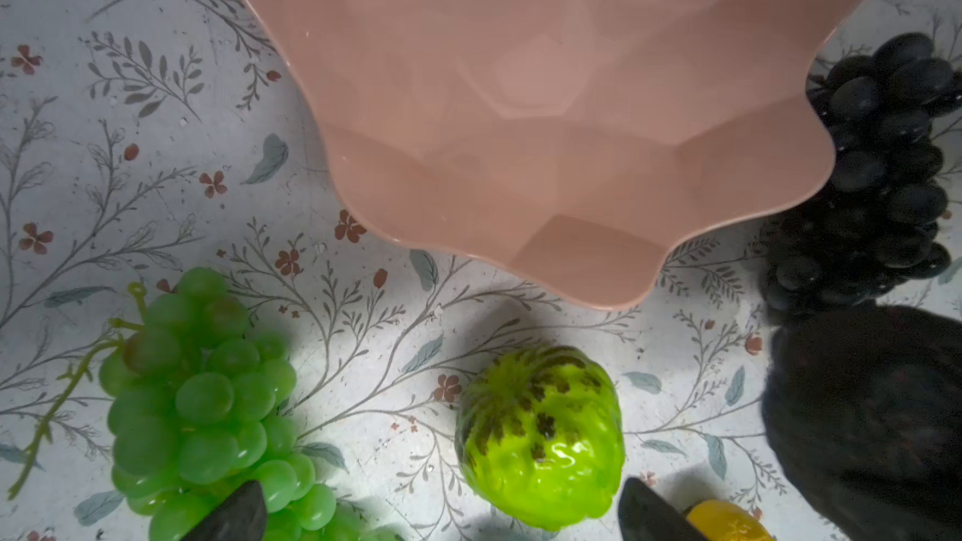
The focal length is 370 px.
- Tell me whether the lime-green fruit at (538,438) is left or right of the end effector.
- Right.
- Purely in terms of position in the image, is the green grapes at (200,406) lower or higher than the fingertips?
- Higher.
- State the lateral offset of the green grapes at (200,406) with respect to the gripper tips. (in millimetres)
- Left by 83 millimetres.
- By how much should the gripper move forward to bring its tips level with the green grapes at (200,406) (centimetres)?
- 3.4 centimetres.
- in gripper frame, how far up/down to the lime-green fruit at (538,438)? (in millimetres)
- Down by 21 millimetres.
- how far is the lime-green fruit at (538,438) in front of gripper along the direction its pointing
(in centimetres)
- 3.7 centimetres.
